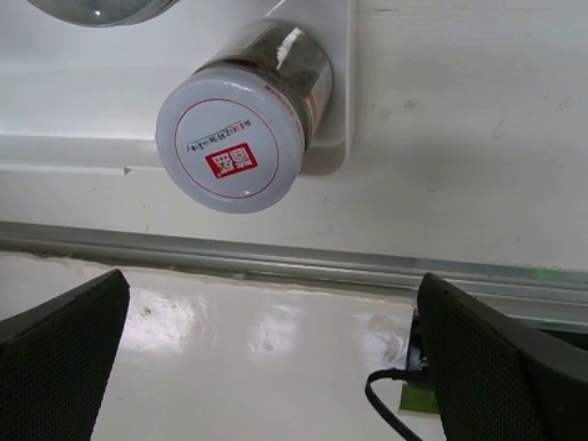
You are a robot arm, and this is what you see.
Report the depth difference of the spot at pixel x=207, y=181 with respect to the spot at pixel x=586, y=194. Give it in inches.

-2.8in

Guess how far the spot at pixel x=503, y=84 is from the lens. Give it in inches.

10.1in

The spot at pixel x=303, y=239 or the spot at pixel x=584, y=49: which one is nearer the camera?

the spot at pixel x=584, y=49

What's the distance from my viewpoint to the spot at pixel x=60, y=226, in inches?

15.3in

